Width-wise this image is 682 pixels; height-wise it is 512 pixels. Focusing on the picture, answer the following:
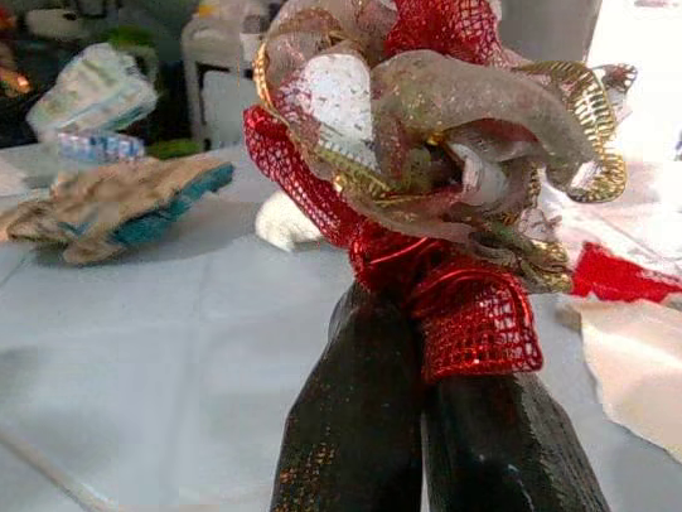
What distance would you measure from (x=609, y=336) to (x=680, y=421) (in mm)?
56

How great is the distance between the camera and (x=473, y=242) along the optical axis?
2.89 inches

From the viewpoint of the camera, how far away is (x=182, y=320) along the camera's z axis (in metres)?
0.255

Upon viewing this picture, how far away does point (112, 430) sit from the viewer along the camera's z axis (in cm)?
18.9

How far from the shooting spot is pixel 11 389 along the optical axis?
0.677 feet

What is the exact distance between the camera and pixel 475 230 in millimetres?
73

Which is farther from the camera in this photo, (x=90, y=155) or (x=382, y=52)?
(x=90, y=155)

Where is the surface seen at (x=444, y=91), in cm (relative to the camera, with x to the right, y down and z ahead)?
(1.3, -2.1, 6.4)

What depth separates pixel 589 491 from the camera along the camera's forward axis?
2.35 inches

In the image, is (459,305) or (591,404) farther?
(591,404)

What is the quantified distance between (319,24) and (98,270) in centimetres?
26.1

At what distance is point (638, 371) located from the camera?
229 mm

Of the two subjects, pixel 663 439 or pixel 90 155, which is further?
pixel 90 155

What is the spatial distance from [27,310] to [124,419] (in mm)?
101

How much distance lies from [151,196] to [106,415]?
6.12 inches

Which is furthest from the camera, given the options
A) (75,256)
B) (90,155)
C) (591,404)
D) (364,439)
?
(90,155)

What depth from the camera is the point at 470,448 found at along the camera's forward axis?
60 mm

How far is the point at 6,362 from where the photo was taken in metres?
0.220

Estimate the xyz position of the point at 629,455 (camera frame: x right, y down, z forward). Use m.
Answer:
(0.108, 0.075, 0.188)

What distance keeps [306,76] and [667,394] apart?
0.222 meters

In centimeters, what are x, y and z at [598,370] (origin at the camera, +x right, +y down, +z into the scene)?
(12.0, 5.3, 23.4)

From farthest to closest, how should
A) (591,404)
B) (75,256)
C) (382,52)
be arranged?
(75,256), (591,404), (382,52)
